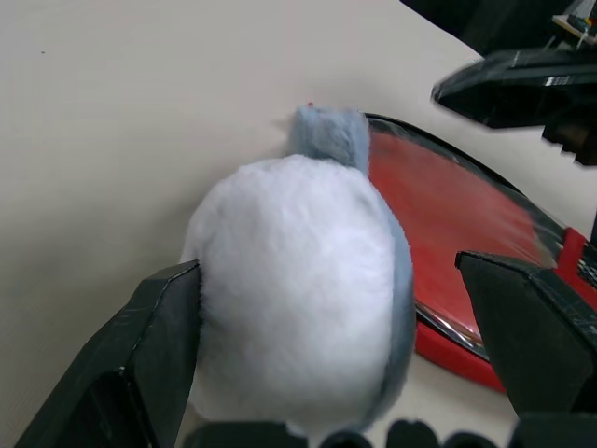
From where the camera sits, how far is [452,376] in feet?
0.504

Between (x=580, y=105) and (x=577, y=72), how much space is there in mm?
12

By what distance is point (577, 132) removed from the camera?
0.494 feet

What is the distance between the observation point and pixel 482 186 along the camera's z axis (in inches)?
9.64

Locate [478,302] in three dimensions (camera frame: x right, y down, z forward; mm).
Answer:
(47, 20, 95)

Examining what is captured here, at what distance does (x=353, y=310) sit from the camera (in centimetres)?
7.8

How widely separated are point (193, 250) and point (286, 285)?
0.098ft

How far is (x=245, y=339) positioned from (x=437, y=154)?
21.4 centimetres

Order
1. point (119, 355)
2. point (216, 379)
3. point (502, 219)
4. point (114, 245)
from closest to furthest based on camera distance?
1. point (119, 355)
2. point (216, 379)
3. point (114, 245)
4. point (502, 219)

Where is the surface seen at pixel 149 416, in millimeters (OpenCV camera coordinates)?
(-26, 33, 64)

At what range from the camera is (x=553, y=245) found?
0.740 ft

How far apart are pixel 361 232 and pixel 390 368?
0.102 ft

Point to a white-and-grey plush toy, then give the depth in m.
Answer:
(304, 298), 0.078 m

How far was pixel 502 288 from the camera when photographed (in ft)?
0.275

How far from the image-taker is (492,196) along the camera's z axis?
0.240 m

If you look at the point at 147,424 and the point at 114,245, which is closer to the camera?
the point at 147,424

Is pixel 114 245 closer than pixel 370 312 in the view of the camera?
No

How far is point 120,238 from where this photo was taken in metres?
0.136
